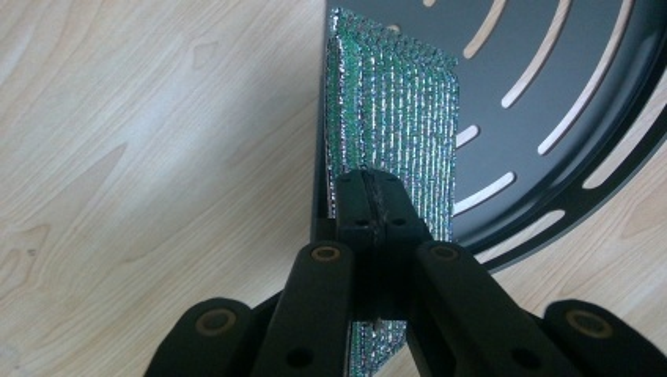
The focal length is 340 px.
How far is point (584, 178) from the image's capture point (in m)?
0.22

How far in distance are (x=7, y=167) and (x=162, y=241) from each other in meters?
0.10

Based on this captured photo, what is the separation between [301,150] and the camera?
0.712 ft

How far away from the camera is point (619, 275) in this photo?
0.784 ft

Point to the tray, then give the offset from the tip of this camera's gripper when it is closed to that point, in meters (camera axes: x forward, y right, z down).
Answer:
(567, 87), offset (0.106, 0.142, -0.074)

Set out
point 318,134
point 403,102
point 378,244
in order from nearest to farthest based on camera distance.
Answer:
point 378,244 < point 403,102 < point 318,134

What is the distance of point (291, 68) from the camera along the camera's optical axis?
211mm

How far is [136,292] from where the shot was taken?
0.22m

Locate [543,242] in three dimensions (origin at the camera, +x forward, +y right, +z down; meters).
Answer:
(0.191, 0.118, 0.030)

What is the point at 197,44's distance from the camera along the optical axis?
0.678 ft

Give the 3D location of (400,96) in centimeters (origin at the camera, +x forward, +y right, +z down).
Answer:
(14.4, 2.8, -3.9)

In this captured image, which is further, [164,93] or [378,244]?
[164,93]

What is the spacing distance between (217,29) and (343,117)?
13.1 centimetres

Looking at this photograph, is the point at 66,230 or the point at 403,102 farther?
the point at 66,230

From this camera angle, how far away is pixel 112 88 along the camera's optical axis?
0.680 ft

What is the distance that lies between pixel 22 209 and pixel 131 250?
70 mm

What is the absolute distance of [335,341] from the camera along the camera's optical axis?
0.169 feet

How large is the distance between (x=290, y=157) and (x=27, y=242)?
176 millimetres
